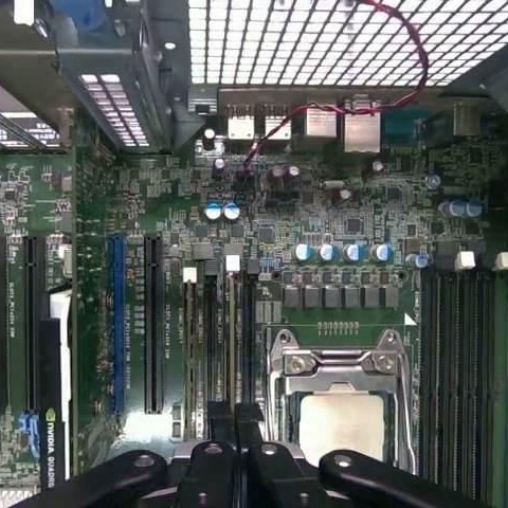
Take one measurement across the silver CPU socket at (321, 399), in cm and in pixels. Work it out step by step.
Actual span ≈ 7.5 cm
Endpoints: (266, 399), (409, 401)
Span in pixels = √((409 − 266)² + (401 − 399)²) = 143 px
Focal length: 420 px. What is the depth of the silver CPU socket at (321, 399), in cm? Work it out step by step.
Distance = focal length × actual span ÷ span in pixels = 420 × 7.5 ÷ 143 = 22.0 cm
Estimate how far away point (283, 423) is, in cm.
21.5
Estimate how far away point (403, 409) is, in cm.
21.6
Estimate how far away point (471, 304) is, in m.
0.216
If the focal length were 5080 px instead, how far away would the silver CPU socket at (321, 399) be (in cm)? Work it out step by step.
Distance = focal length × actual span ÷ span in pixels = 5080 × 7.5 ÷ 143 = 266.4 cm
